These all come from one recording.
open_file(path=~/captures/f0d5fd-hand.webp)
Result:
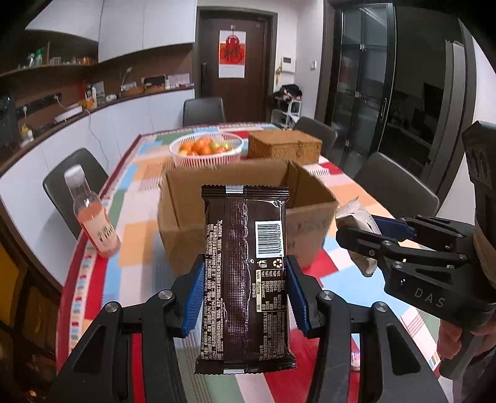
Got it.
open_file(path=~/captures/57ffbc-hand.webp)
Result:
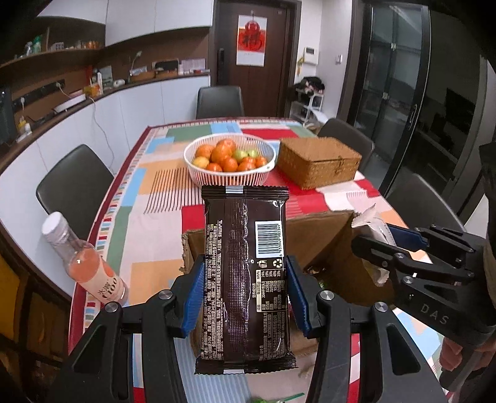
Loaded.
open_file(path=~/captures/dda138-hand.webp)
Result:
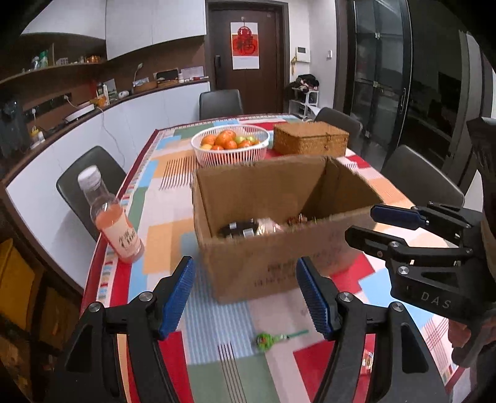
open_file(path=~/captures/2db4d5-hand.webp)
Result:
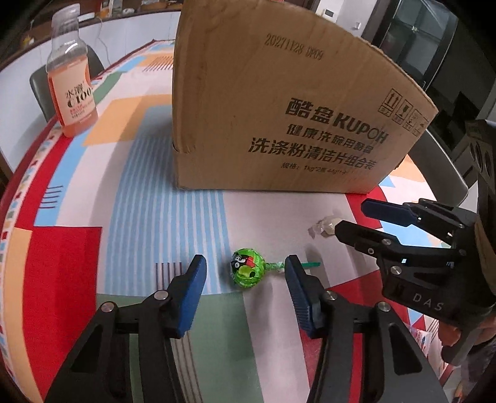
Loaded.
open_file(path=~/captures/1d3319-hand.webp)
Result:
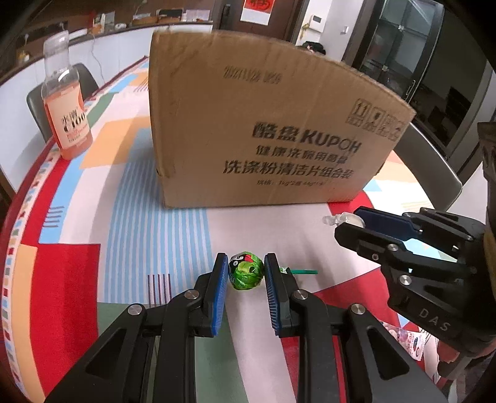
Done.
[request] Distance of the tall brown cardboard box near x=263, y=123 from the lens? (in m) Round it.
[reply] The tall brown cardboard box near x=263, y=123 sits about 0.11 m away.
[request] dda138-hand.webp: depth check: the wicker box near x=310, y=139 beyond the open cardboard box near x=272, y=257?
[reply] Yes
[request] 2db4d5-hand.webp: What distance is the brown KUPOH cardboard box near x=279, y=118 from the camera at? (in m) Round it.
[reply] I'd say 0.11 m.
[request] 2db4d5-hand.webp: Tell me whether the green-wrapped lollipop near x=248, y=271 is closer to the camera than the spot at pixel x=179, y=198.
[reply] Yes
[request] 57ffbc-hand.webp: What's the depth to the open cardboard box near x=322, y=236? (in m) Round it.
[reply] Estimated at 0.26 m.
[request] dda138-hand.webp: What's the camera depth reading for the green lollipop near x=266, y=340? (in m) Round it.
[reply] 0.20 m, roughly.
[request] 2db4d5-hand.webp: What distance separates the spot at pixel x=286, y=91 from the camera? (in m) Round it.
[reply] I'd say 0.09 m.
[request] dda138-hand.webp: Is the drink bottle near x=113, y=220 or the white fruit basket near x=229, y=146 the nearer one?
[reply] The nearer one is the drink bottle.
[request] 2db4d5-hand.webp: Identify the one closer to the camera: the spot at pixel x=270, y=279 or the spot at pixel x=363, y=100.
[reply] The spot at pixel x=363, y=100 is closer to the camera.
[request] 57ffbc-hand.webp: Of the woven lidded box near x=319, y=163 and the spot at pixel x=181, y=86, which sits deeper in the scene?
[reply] The spot at pixel x=181, y=86, it's more distant.
